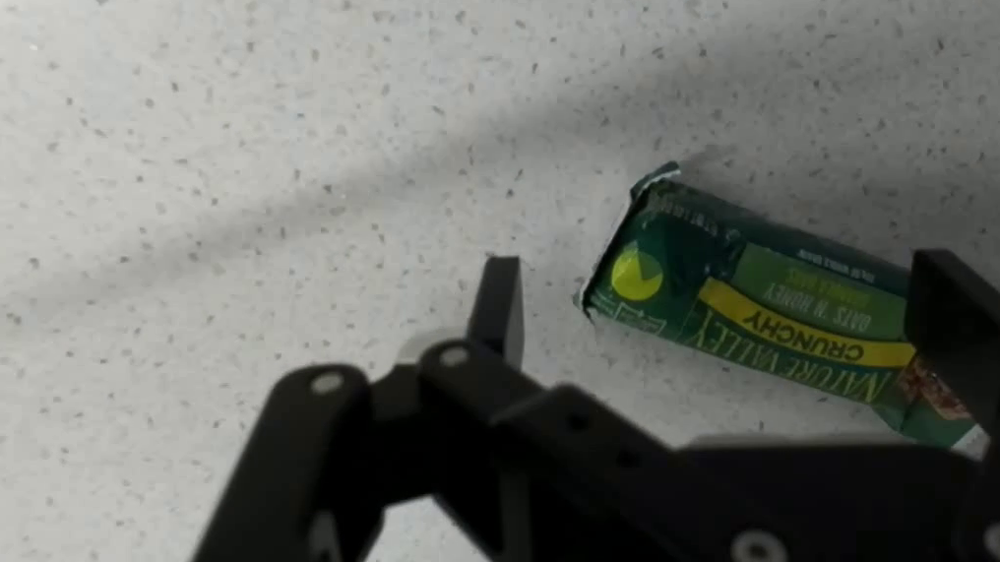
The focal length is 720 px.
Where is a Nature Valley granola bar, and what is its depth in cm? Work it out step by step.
Pixel: (780, 310)
Endpoints: (772, 374), (824, 238)
Span in pixels = √((824 − 772)² + (374 − 238)²) = 146 px
Real span ≈ 4.1 cm
Depth = focal length × real span / span in pixels = 720 × 4.1 / 146 = 20.2 cm
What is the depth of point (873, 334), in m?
0.199
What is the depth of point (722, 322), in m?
0.195
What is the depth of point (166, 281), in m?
0.211
